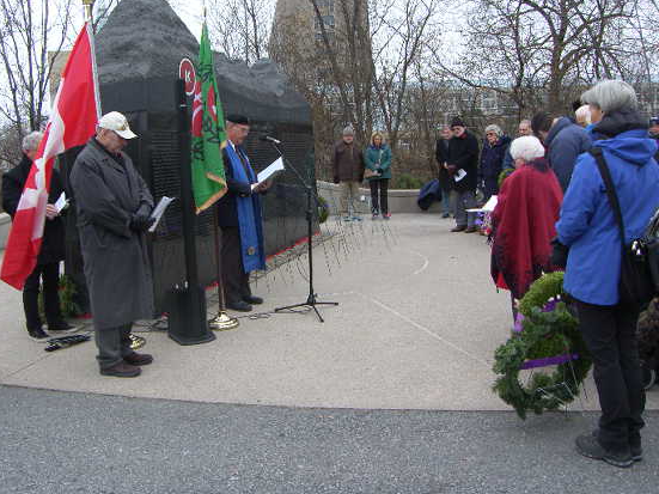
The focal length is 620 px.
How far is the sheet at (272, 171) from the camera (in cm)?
538.0
